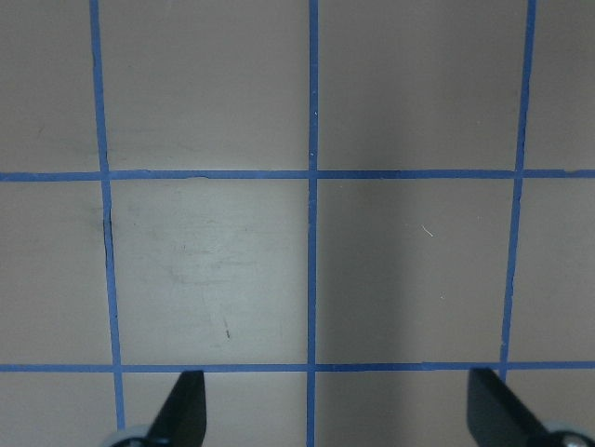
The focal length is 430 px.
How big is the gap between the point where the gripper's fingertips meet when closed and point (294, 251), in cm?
35.4

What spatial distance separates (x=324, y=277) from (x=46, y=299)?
1.104 ft

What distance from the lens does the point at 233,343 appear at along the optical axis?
52.9cm

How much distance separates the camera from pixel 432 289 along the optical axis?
0.522 meters

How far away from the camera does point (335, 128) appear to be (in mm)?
492

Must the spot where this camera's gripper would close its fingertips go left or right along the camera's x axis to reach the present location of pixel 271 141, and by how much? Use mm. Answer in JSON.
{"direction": "left", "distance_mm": 46}

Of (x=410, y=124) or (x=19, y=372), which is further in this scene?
(x=19, y=372)

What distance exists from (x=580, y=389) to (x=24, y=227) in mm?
712

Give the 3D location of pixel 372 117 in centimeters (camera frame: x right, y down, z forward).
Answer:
(8.1, -12.0, 49.1)

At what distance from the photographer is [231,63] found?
481 mm

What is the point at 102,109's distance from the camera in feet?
1.594

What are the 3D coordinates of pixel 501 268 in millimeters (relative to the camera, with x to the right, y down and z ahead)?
(241, 55, 519)

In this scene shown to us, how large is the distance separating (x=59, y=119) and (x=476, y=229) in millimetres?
500

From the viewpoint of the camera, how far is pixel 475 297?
0.524 metres

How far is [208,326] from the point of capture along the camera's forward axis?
1.723 ft

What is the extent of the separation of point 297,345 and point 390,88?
0.323m

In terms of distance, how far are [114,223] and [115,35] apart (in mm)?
209

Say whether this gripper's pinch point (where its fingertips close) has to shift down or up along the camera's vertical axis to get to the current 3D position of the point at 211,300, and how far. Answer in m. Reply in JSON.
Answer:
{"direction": "down", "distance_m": 0.035}

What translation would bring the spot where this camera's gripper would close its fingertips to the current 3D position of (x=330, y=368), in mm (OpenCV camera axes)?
(24, 123, 375)

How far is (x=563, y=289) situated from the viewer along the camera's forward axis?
524 millimetres

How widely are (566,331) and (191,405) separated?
1.797 ft

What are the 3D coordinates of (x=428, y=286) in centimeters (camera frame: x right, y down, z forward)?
(15.3, 7.7, 52.1)

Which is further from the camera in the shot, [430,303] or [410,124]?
[430,303]

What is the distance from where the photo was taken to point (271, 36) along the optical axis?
0.477 metres
